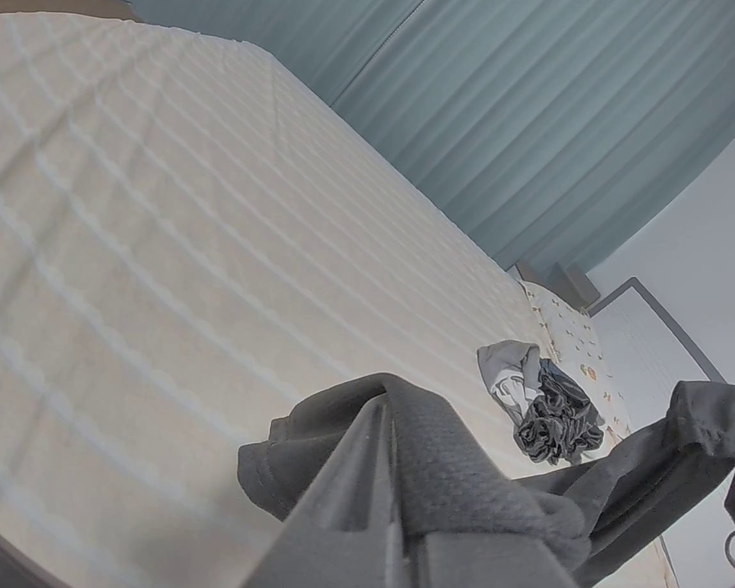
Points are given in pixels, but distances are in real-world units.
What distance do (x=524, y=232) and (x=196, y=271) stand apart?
1.70 m

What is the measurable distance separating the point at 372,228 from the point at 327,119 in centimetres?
57.3

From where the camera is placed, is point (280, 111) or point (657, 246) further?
point (657, 246)

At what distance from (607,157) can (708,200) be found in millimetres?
611

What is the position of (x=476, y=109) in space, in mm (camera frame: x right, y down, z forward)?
(510, -866, 1360)

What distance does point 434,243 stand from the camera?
102.8 cm

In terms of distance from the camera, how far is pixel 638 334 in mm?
1195

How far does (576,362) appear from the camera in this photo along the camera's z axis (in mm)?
1011

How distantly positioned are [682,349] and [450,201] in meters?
1.27

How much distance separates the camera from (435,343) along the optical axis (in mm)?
653

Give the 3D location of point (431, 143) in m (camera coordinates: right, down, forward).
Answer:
(0.311, -0.731, 1.498)

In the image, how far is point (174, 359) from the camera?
0.992ft

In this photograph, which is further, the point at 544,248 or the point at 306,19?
the point at 544,248

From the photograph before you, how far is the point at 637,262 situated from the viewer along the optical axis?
1.42 metres

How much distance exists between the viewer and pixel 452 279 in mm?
934

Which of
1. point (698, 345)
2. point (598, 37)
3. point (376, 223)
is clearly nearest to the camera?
point (376, 223)

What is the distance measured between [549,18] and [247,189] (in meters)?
1.56

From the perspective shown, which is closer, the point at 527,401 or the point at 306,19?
the point at 527,401

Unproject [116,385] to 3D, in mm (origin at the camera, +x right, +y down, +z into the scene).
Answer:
(-213, 85, 250)

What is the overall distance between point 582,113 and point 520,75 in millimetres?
374

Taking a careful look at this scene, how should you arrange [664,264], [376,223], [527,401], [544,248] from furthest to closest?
[544,248]
[664,264]
[376,223]
[527,401]

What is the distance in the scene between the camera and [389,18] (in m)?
1.19

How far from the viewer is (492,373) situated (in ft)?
2.24
